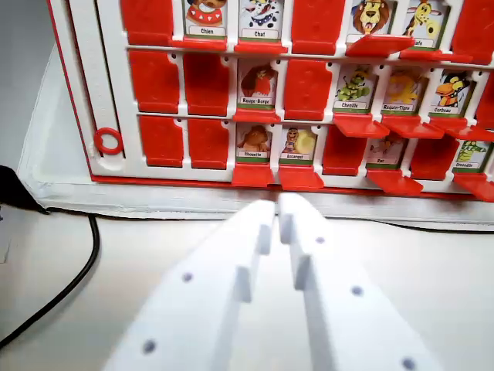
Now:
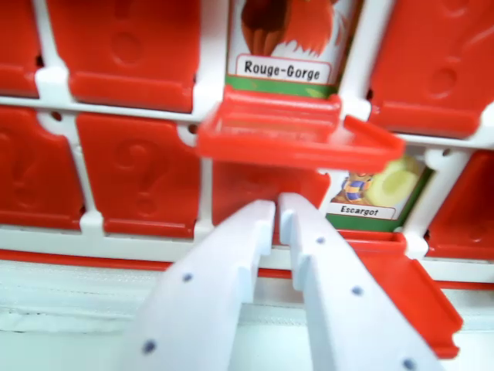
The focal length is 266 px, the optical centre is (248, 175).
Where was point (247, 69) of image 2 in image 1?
[244, 101]
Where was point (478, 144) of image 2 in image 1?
[326, 122]
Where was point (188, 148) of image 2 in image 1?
[225, 129]
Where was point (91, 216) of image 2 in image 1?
[187, 159]
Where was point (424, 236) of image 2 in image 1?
[320, 165]
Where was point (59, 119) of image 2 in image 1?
[180, 121]
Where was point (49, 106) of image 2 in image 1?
[179, 116]
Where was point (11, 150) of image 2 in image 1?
[162, 132]
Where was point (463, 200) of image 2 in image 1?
[330, 146]
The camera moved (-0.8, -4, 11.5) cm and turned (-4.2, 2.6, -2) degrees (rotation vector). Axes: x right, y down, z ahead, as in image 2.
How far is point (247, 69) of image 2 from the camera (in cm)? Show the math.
In image 1: (244, 101)
Lens distortion: small
Without the rotation = (244, 101) rotated by (4.2, -2.6, 2) degrees = (235, 79)
Shift in x = 235 − 247 = -12 px
Pixels from centre = 235 − 248 = -13 px
Depth = (focal length × move right − pixels from centre × move ahead) ÷ shift = (266 × (-0.8) − (-13) × 11.5) ÷ (-12) = (-212.8 − (-149.5)) ÷ (-12) = -63.3 ÷ (-12) = 5.3 cm
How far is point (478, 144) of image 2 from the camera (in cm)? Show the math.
In image 1: (326, 122)
Lens distortion: small
Without the rotation = (326, 122) rotated by (4.2, -2.6, 2) degrees = (316, 105)
Shift in x = 316 − 478 = -162 px
Pixels from centre = 316 − 248 = 68 px
Depth = (focal length × move right − pixels from centre × move ahead) ÷ shift = (266 × (-0.8) − 68 × 11.5) ÷ (-162) = (-212.8 − 782) ÷ (-162) = -994.8 ÷ (-162) = 6.1 cm
